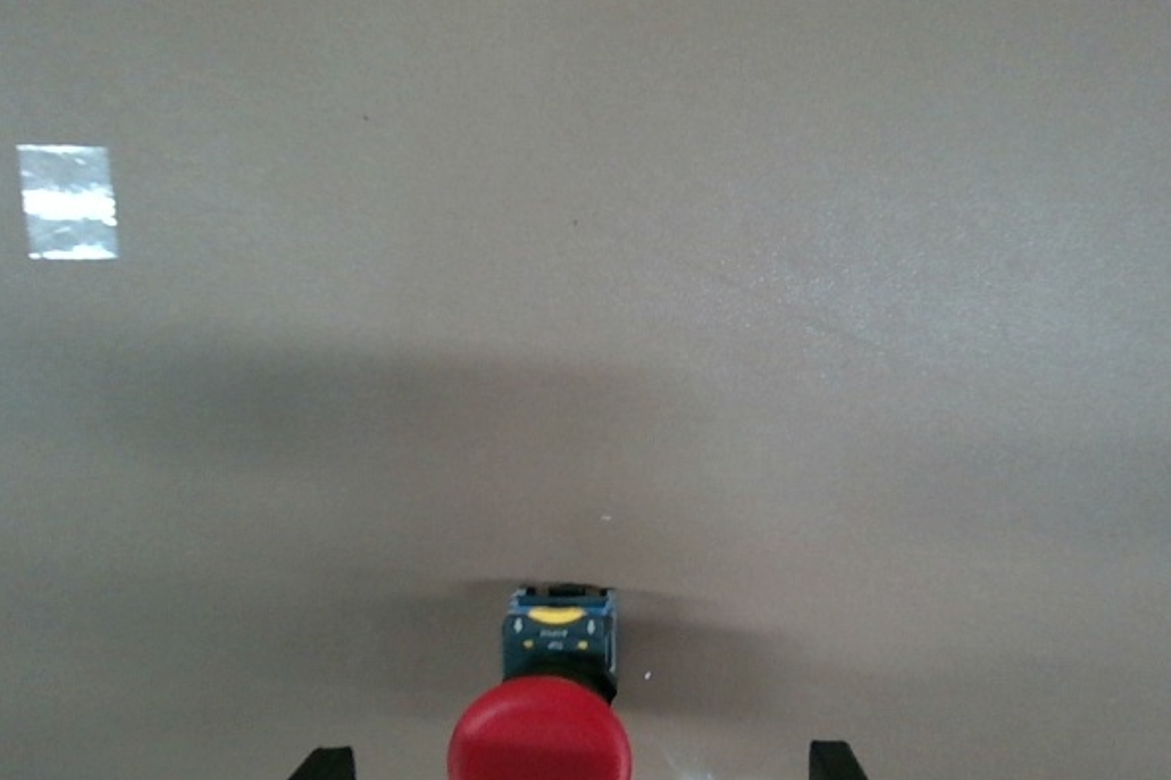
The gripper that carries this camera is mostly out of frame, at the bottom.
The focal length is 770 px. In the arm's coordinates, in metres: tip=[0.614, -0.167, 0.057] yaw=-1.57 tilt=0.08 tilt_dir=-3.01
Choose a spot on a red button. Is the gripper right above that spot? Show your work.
Red button: pixel (539, 749)
Going straight down, the gripper lands at: (587, 761)
Offset right in the image: about -0.010 m
Offset up in the image: about 0.005 m
Image right, in the arm's axes = (cos(yaw), sin(yaw)) = (cos(-1.57), sin(-1.57)) = (0.001, -1.000)
Image up, in the arm's axes = (-sin(yaw), cos(yaw)) = (1.000, 0.001)
Move = offset right * image right + offset up * image up = -0.010 * (0.001, -1.000) + 0.005 * (1.000, 0.001) = (0.005, 0.010) m
New position = tip + move = (0.614, -0.167) + (0.005, 0.010) = (0.619, -0.157) m
Length of the move = sqrt(0.005^2 + 0.010^2) = 0.011 m
Lined up (within 0.02 m)? 0.011 < 0.02, so yes
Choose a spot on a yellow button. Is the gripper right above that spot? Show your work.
Yellow button: pixel (546, 612)
Going straight down, the gripper lands at: (587, 761)
Offset right in the image: about -0.012 m
Offset up in the image: about 0.020 m
Image right, in the arm's axes = (cos(yaw), sin(yaw)) = (cos(-1.57), sin(-1.57)) = (0.001, -1.000)
Image up, in the arm's axes = (-sin(yaw), cos(yaw)) = (1.000, 0.001)
Move = offset right * image right + offset up * image up = -0.012 * (0.001, -1.000) + 0.020 * (1.000, 0.001) = (0.020, 0.012) m
New position = tip + move = (0.614, -0.167) + (0.020, 0.012) = (0.634, -0.155) m
Length of the move = sqrt(0.020^2 + 0.012^2) = 0.023 m
Lined up (within 0.02 m)? 0.023 >= 0.02, so no
